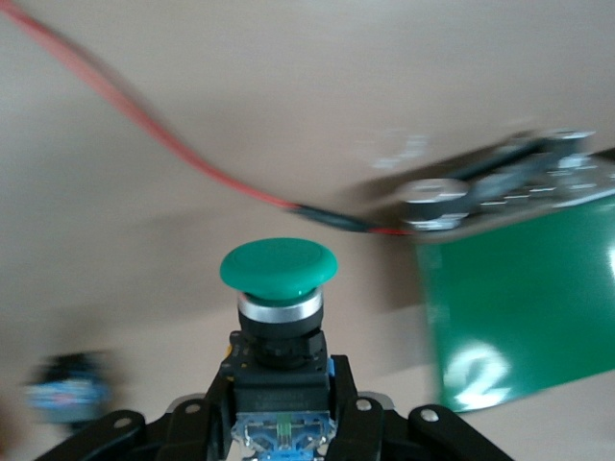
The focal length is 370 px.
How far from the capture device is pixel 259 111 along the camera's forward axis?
224mm

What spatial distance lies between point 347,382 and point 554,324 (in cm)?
18.2

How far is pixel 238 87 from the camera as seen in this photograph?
0.217 metres

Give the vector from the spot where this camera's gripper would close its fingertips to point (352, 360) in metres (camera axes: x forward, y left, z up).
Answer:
(0.162, -0.047, -0.048)

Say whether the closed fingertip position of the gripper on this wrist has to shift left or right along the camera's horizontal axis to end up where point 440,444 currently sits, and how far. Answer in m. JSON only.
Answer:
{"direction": "right", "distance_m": 0.044}

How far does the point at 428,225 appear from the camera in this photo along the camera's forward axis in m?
0.201

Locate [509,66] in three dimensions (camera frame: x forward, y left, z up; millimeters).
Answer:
(234, -126, 107)

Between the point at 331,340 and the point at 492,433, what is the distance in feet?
0.801

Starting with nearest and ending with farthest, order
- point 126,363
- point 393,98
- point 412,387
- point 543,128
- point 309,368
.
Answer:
1. point 309,368
2. point 393,98
3. point 543,128
4. point 126,363
5. point 412,387

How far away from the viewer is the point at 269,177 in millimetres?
243

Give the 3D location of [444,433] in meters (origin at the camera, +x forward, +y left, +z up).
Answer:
(0.100, -0.036, -0.054)

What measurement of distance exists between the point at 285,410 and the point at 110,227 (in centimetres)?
18.0

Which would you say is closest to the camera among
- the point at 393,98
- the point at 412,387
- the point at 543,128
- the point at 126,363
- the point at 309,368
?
the point at 309,368

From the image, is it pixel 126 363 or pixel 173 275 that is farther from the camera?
pixel 126 363

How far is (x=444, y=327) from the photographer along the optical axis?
0.233 metres

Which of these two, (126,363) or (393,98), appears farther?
(126,363)

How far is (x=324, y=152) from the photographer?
0.241 m

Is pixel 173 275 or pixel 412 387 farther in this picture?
pixel 412 387

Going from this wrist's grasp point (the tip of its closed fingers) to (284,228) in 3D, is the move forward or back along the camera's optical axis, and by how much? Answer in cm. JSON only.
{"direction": "forward", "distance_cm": 9.6}

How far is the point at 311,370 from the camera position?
0.407ft

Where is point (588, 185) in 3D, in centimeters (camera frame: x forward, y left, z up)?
(21.1, -15.9, 2.8)

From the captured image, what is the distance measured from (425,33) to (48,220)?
25.9 centimetres

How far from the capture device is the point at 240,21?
0.663 ft

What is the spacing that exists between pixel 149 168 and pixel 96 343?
147mm

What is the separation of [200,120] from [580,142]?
9.06 inches

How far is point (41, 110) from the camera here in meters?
0.207

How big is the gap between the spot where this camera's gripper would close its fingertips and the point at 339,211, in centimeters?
12.8
